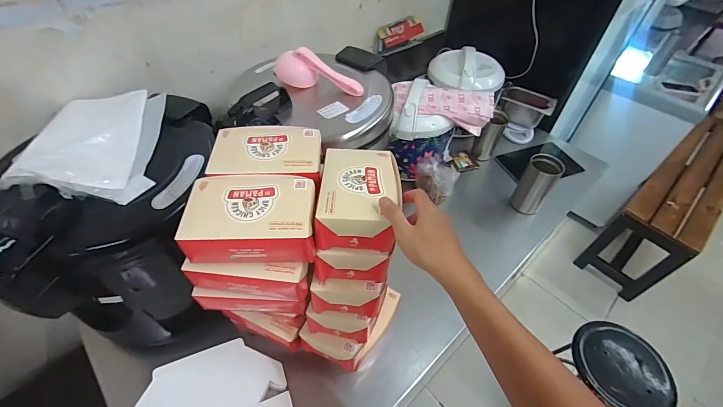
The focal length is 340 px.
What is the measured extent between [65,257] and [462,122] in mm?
905

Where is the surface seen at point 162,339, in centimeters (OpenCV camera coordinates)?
(-41.9, 28.5, 71.5)

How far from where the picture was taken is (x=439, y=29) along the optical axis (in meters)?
1.33

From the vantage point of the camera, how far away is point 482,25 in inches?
49.59

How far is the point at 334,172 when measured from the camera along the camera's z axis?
529mm

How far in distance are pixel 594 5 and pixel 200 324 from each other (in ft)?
4.41

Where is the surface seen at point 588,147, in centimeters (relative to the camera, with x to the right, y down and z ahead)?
(108.4, -26.7, 162.7)

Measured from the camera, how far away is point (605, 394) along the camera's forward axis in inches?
38.68

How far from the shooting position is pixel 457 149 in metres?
1.17

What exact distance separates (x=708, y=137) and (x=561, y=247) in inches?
36.85

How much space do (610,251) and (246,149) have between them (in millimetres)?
1850

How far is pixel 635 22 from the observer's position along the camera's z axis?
131.3 cm

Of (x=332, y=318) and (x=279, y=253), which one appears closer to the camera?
(x=279, y=253)

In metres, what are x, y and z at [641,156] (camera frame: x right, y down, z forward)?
(1.218, -0.204, 1.477)

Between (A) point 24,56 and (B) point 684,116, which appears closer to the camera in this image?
(A) point 24,56

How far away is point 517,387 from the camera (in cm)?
36.6

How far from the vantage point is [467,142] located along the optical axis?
1162 mm

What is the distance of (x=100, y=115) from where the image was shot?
2.095ft

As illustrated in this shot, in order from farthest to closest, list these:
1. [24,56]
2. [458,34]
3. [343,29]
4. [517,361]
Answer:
[458,34]
[343,29]
[24,56]
[517,361]

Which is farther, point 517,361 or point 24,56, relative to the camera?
point 24,56

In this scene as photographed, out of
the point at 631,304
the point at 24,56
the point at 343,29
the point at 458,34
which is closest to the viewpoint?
the point at 24,56

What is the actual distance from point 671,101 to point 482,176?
102.6 centimetres
